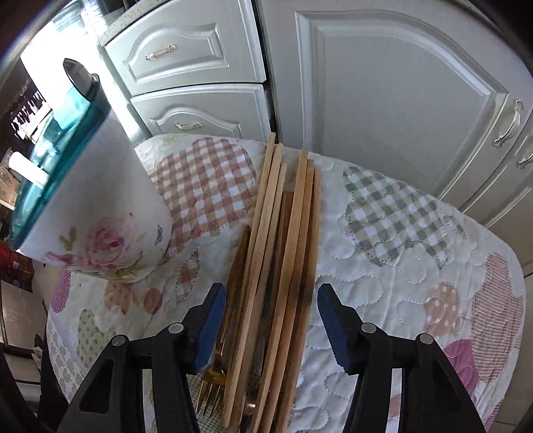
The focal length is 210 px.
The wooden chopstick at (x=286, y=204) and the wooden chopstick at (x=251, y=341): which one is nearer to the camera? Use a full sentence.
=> When the wooden chopstick at (x=286, y=204) and the wooden chopstick at (x=251, y=341) are compared by distance to the camera, the closer is the wooden chopstick at (x=251, y=341).
